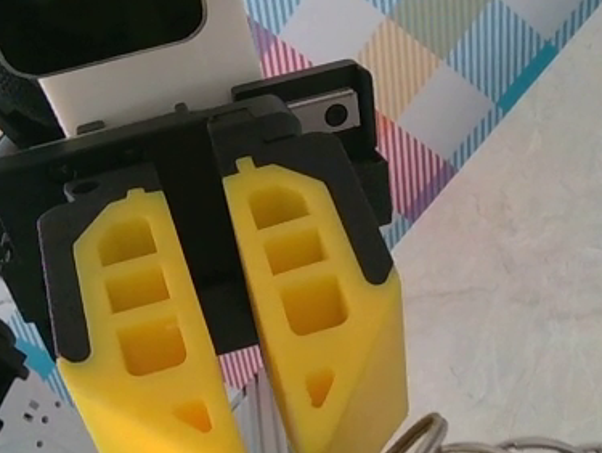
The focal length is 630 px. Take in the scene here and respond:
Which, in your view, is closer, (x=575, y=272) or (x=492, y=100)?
(x=575, y=272)

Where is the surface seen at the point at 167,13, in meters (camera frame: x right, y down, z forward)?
(-0.027, -0.042, 0.126)

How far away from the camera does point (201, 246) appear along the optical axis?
156 mm

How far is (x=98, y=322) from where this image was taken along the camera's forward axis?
0.348ft

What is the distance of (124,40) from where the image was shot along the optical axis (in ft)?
0.415

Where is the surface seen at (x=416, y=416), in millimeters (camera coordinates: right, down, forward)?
(103, 171, 567)

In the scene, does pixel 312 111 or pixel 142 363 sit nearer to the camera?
pixel 142 363

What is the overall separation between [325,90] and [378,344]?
0.080 meters

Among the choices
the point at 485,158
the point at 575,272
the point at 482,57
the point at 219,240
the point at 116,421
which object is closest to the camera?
the point at 116,421

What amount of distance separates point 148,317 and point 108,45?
0.057 meters

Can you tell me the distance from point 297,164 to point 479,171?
60.8 centimetres

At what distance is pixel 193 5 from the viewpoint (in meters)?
0.126

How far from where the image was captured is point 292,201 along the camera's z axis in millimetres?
126

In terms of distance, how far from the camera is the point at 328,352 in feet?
0.337

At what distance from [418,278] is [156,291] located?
1.957ft

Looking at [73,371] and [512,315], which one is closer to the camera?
[73,371]

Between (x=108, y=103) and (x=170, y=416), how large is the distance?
0.270 ft

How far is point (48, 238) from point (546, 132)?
0.604 m

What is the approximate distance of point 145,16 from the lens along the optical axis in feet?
0.408

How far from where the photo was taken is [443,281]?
0.649 meters

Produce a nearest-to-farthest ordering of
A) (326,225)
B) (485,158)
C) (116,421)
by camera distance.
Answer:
(116,421) < (326,225) < (485,158)

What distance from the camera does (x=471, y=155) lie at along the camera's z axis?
31.87 inches

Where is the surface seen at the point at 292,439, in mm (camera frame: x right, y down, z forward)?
(-1, 33, 96)
